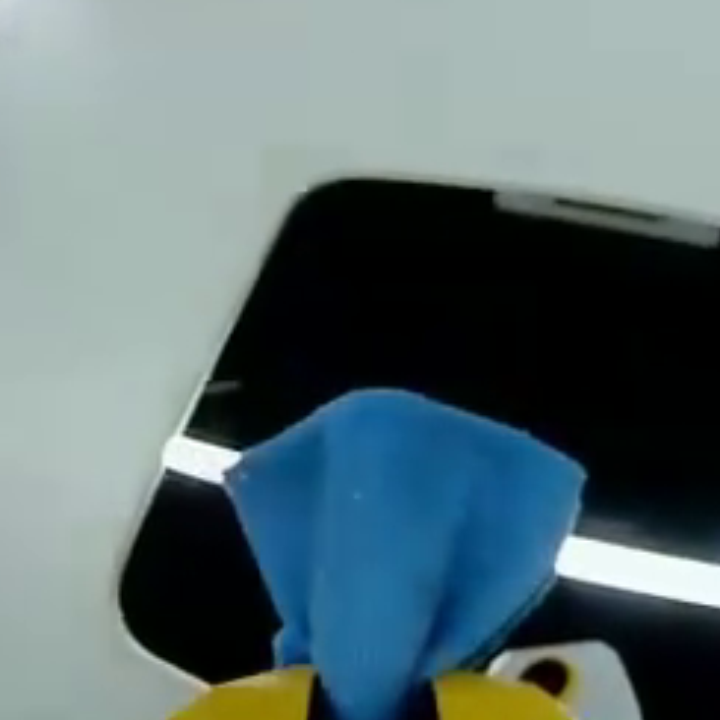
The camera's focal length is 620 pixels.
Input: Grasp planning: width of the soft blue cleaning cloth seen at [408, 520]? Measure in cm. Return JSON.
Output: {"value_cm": 6.0}
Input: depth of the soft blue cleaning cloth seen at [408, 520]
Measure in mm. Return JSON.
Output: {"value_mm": 109}
